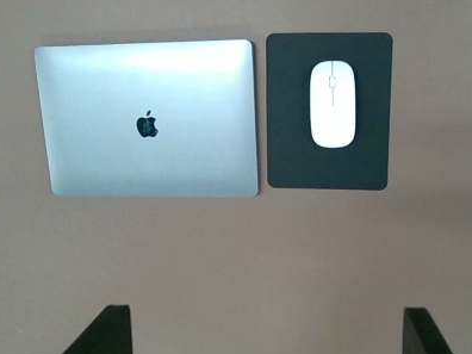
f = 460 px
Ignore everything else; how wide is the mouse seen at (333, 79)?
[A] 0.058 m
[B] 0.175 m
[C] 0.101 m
A
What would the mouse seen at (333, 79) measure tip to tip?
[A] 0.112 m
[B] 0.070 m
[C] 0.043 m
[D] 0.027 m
A
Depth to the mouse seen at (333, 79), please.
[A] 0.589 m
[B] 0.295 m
A
